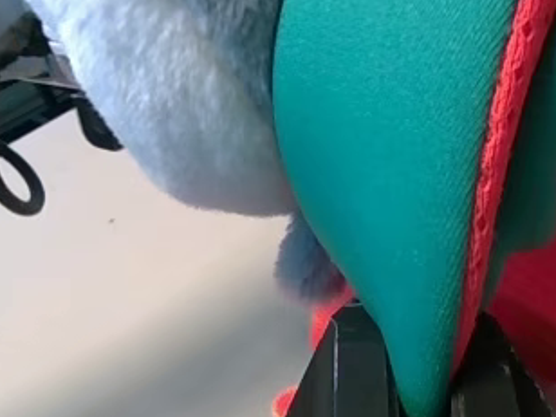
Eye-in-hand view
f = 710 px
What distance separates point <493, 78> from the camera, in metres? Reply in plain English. Along the camera's viewing axis, point <493, 78> is 0.082 metres out.
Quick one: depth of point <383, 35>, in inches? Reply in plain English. The depth of point <383, 35> is 3.5 inches.
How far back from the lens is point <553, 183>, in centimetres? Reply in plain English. Point <553, 183> has a depth from the camera of 9.4 centimetres.
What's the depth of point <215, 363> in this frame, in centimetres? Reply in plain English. From the viewpoint of this photo, point <215, 363> is 36.8 centimetres away.
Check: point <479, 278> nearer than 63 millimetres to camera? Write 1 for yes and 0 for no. 0
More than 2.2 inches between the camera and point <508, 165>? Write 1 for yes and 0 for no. 1
